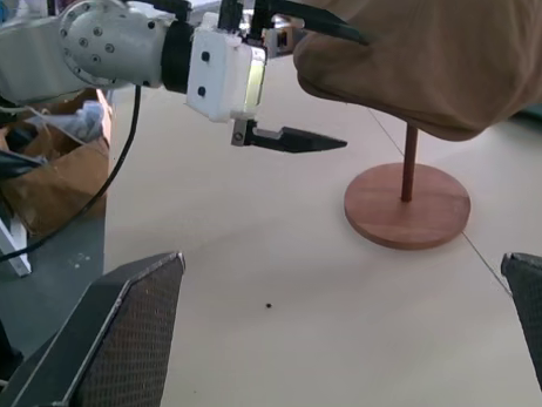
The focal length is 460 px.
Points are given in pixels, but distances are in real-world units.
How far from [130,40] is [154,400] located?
31.9 cm

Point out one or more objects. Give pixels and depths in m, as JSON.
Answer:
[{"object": "wooden hat stand", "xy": [407, 202], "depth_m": 0.521}, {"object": "brown flat cap", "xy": [437, 41], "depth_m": 0.362}]

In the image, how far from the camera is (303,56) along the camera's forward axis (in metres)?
0.385

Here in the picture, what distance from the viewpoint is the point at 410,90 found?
14.04 inches

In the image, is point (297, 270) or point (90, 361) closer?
point (90, 361)

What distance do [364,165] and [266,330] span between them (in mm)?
271

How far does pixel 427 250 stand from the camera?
0.470 metres

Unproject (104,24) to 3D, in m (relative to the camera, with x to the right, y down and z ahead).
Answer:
(-0.121, -0.131, 0.347)

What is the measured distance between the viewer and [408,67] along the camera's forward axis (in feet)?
1.173

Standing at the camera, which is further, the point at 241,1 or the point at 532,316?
the point at 241,1

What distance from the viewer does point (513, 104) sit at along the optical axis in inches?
14.71

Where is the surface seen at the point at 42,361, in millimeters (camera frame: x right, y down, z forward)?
(-31, 21, 61)

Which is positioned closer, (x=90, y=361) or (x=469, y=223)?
(x=90, y=361)

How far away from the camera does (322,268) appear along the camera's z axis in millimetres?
467

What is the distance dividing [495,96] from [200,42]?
9.19 inches

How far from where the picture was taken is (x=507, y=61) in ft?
1.199

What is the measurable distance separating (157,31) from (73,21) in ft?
0.207

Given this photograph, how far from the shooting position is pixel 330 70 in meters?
0.378
